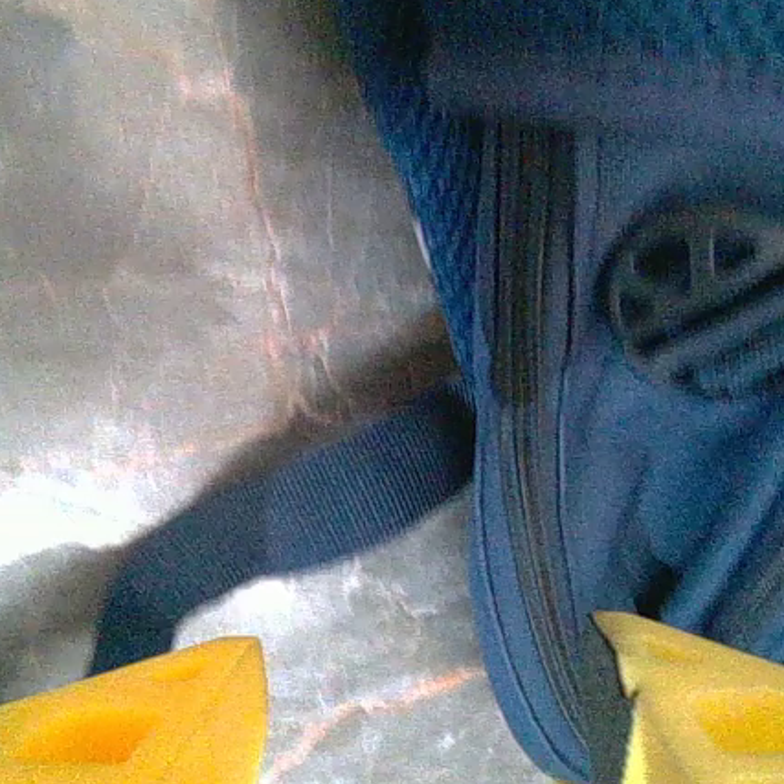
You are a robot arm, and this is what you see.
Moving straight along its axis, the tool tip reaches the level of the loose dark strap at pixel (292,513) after 5.9 cm.
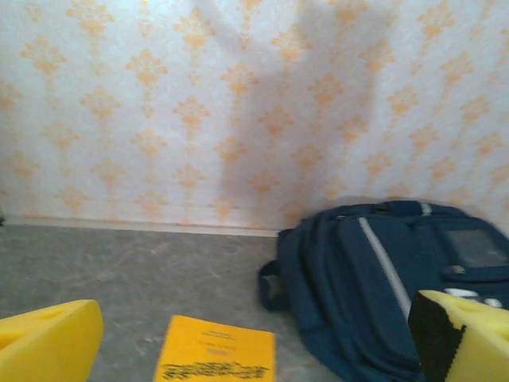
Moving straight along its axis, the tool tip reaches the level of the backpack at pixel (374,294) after 25.8 cm.
